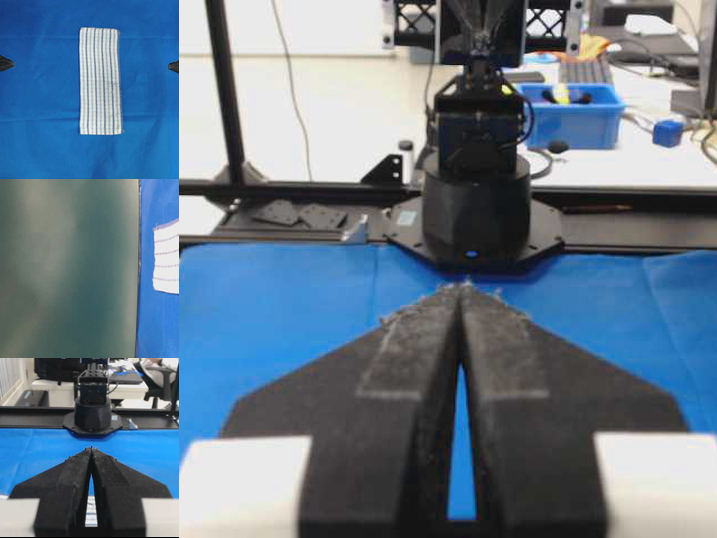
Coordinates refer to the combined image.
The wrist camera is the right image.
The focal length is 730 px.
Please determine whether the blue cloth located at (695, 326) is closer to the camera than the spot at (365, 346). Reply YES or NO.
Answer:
NO
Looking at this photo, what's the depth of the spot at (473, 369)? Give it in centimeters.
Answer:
About 11.2 cm
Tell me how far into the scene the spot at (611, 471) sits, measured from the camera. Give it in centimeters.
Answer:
About 7.7 cm
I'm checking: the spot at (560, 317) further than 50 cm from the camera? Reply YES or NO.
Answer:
YES
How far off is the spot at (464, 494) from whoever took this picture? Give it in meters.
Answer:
About 0.521 m
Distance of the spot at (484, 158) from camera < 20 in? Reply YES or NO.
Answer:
NO
